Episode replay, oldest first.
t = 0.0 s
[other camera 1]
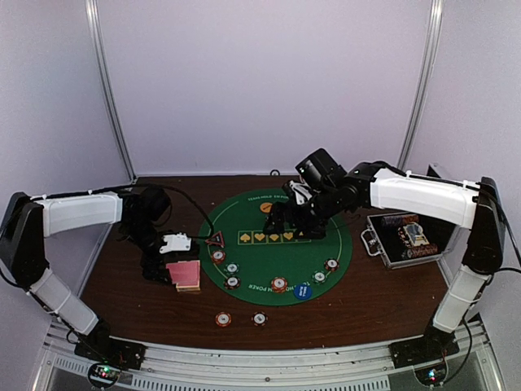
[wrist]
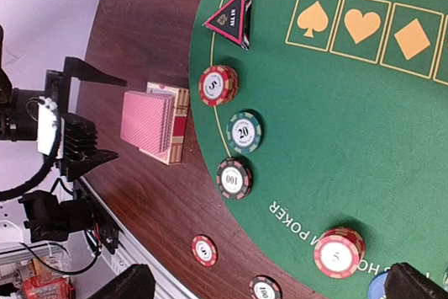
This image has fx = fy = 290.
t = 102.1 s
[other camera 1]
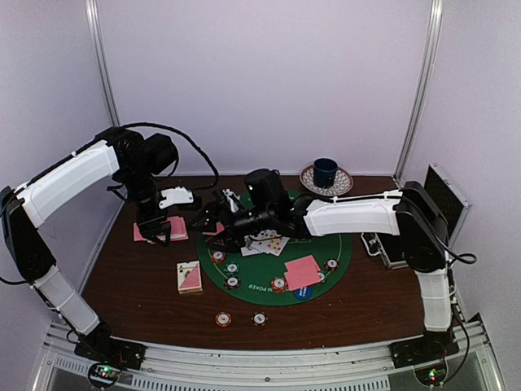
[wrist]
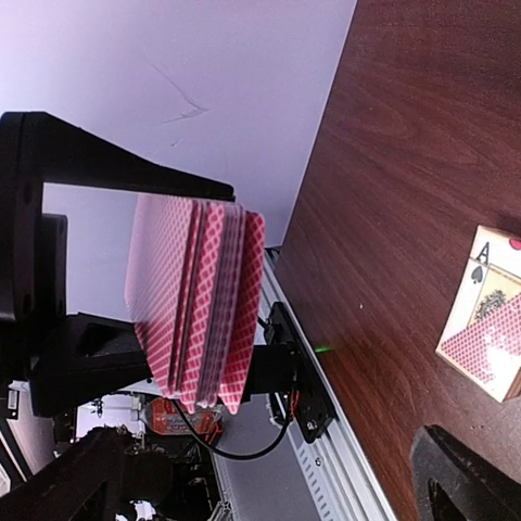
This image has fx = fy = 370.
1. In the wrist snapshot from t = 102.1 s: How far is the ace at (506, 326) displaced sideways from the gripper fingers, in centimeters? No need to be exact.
It's 14 cm right.
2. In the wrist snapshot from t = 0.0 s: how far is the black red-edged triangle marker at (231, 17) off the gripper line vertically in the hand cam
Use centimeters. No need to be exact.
Approximately 9 cm up.
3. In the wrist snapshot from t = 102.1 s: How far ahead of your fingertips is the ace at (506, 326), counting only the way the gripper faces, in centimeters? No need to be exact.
9 cm in the pointing direction.
